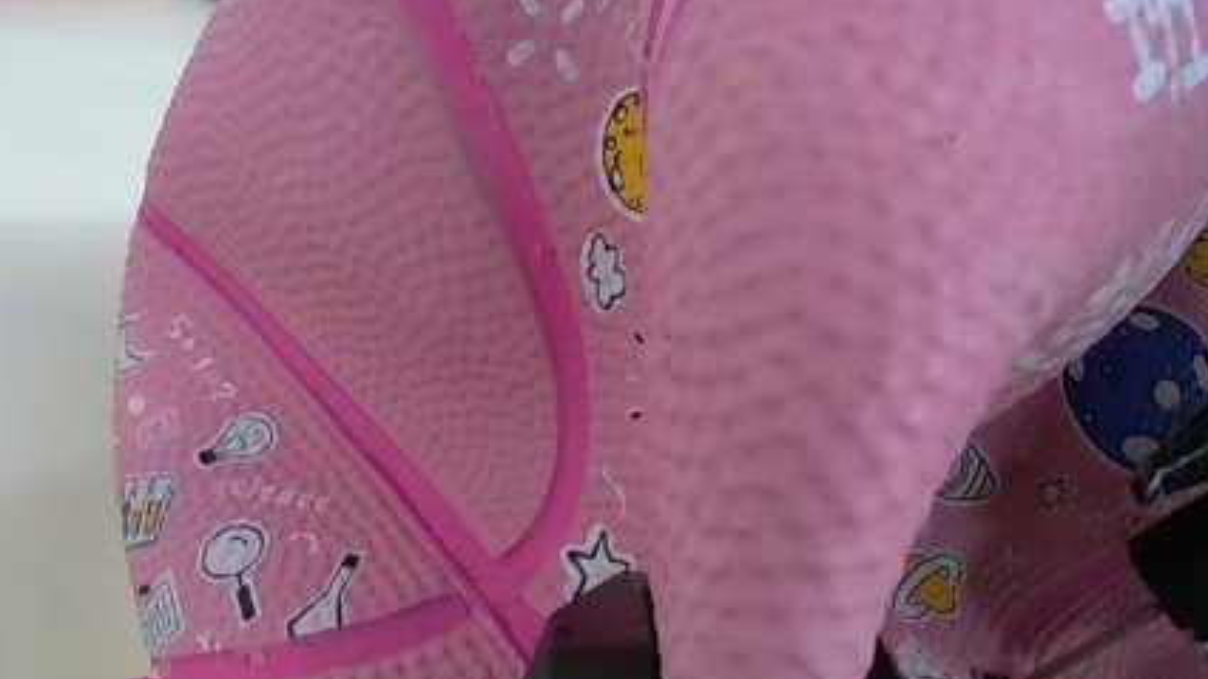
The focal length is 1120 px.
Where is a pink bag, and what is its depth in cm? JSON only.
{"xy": [723, 203], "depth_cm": 6.0}
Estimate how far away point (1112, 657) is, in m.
0.128
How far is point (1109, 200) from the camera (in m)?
0.063
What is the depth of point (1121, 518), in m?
0.133
